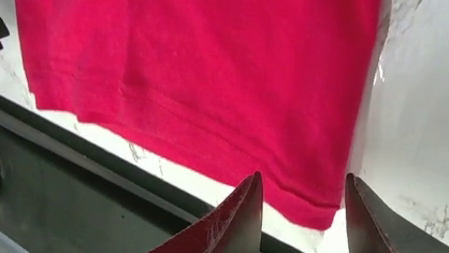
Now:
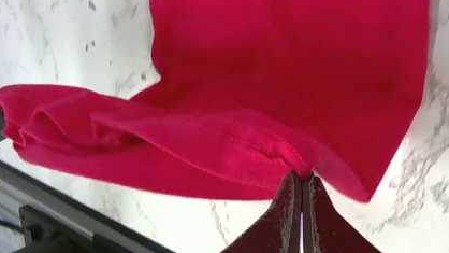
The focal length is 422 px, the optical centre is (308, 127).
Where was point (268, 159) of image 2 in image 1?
moved
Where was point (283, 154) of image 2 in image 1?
moved
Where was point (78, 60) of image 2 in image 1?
out of view
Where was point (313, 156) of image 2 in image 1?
moved
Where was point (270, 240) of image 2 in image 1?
on the gripper
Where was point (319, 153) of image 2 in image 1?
moved
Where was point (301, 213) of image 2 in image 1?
on the gripper
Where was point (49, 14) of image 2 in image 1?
out of view
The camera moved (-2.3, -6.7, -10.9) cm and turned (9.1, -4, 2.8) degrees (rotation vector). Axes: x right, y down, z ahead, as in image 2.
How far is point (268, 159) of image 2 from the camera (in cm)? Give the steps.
Same point in image 1: it moved, so can't triangulate
Depth by eye ≈ 15.7 cm
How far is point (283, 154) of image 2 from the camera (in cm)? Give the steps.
Same point in image 1: it moved, so can't triangulate
Depth by eye ≈ 15.1 cm
